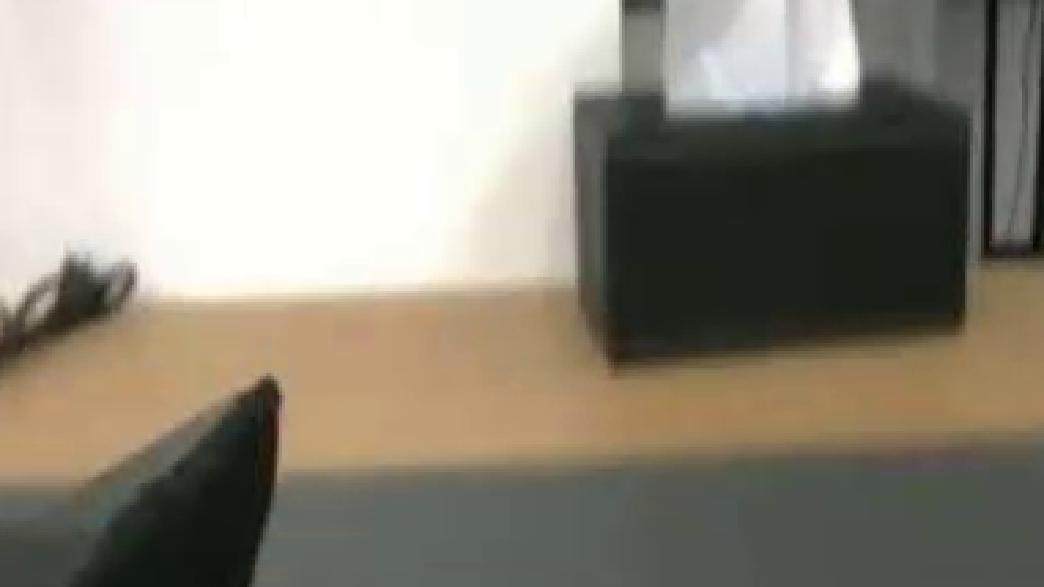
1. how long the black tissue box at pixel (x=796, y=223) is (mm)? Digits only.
209
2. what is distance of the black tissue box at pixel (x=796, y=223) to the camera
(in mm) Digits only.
705
